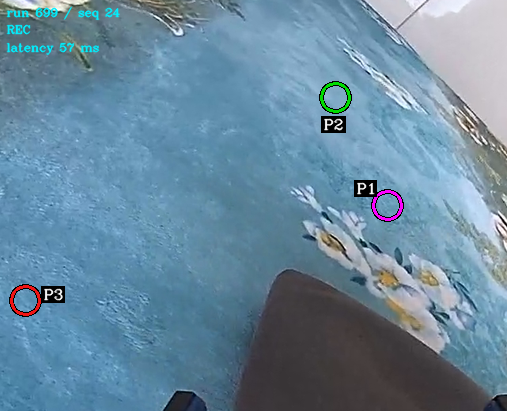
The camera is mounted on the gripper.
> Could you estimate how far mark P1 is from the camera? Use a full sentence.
Looking through the camera, mark P1 is about 20.0 inches away.
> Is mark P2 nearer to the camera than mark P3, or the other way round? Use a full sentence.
In this photo, of mark P3 and mark P2, the one closer to the camera is mark P3.
